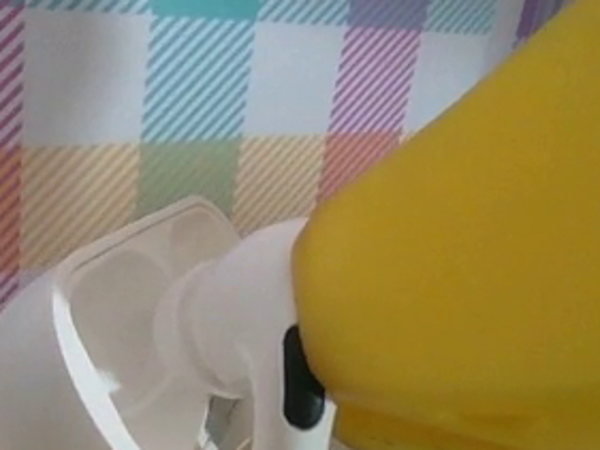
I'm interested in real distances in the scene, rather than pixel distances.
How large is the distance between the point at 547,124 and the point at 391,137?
0.717 meters

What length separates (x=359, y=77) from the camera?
2.345ft

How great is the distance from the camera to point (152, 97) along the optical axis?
1.957 feet

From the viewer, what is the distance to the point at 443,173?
0.192ft

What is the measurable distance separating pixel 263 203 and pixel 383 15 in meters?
0.182

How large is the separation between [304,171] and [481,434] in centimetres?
65.5

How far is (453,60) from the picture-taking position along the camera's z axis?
779mm

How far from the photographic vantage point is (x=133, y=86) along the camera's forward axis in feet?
1.921

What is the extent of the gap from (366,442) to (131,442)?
21 millimetres

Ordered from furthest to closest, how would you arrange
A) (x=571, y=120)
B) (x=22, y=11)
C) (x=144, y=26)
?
(x=144, y=26) > (x=22, y=11) > (x=571, y=120)

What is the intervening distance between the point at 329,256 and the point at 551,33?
2.2cm

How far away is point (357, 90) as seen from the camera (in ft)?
2.355

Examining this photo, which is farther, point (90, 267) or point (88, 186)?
point (88, 186)

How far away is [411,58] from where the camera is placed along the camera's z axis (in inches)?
29.27

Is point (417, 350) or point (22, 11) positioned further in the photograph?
point (22, 11)

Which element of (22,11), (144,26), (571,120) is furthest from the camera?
(144,26)

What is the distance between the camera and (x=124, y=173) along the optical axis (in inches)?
23.74

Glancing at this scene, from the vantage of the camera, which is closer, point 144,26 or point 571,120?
point 571,120

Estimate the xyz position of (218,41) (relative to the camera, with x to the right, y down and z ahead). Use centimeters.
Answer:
(-5.9, -13.1, 61.6)

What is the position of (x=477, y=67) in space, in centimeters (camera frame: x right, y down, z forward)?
(16.5, -14.6, 80.2)

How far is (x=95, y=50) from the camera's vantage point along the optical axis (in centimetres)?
55.8

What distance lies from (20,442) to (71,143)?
531 mm

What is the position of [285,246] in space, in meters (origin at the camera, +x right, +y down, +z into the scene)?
(-0.001, 0.002, 0.068)
